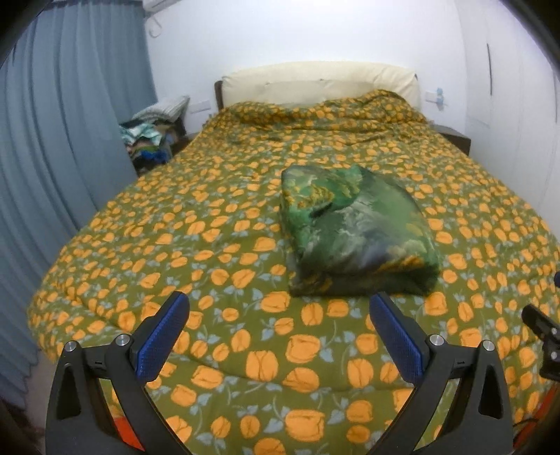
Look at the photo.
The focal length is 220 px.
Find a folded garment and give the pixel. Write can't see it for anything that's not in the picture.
(357, 231)
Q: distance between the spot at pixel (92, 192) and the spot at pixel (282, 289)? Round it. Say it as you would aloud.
one hundred sixty centimetres
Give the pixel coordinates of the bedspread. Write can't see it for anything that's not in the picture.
(210, 245)
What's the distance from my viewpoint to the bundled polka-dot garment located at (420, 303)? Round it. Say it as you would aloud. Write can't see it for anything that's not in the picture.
can't see it
